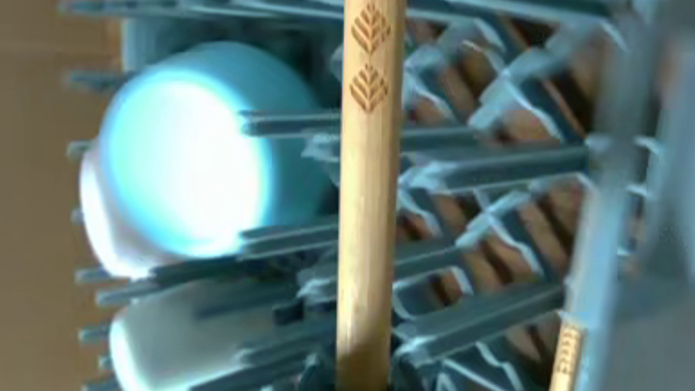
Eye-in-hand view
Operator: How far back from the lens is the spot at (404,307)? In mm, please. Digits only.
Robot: 283
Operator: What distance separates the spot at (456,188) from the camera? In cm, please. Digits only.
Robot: 16.6
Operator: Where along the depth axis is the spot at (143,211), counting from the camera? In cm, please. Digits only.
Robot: 30.1
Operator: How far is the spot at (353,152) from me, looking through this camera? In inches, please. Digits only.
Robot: 3.5
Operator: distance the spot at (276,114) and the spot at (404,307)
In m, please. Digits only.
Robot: 0.110
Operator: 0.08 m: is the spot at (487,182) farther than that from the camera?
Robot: yes
